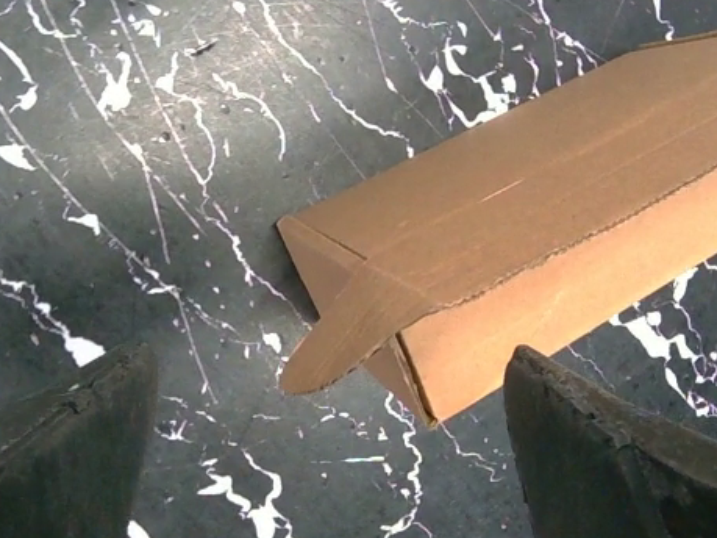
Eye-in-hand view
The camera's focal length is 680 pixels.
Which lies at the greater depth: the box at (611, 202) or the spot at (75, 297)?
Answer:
The spot at (75, 297).
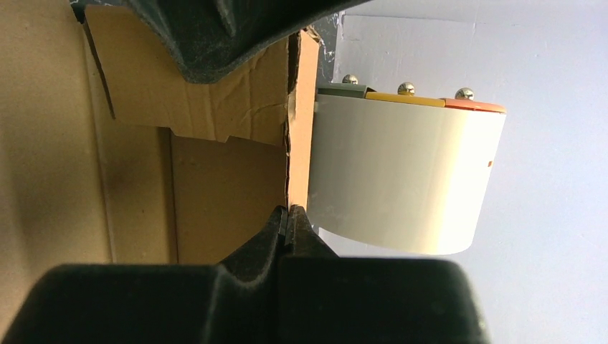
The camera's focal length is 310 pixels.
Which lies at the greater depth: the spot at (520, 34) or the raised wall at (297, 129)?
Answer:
The spot at (520, 34).
